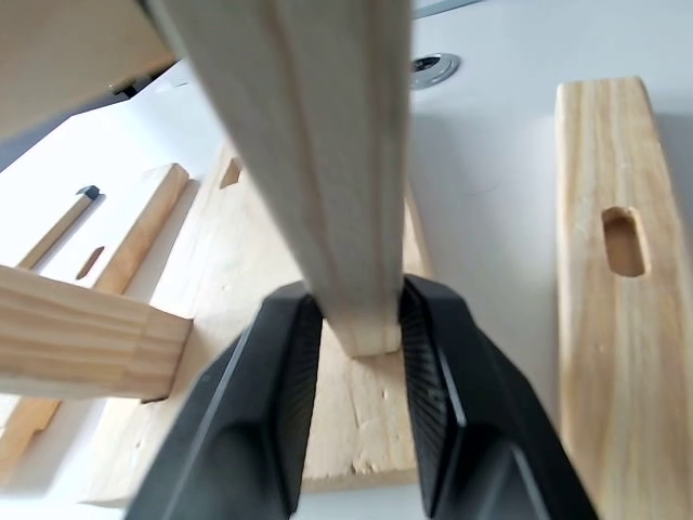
Given 570 millimetres, is point (51,223) nearer the camera than that?
[A] Yes
[B] No

A

Is it point (616,433) or point (75,443) that's farther from the camera?
[A] point (75,443)
[B] point (616,433)

A

I'd like the distance from the camera to point (264,282).
[A] 575 millimetres
[B] 155 millimetres
[C] 81 millimetres
[D] 299 millimetres

B

Is point (82,196) or is point (140,388) the farther one from the camera?
[A] point (82,196)
[B] point (140,388)

A

what's the real distance point (140,388) to point (75,443)
[A] 71 millimetres
[B] 132 millimetres

A

Report the depth value at point (306,322).
[A] 74 millimetres
[B] 35 millimetres

A

Tell me the distance between point (82,196) and point (51,223).
[A] 23 millimetres
[B] 14 millimetres
[C] 38 millimetres

C

For the log: distance between point (306,322) and point (616,433)?
[A] 39 millimetres
[B] 85 millimetres

B

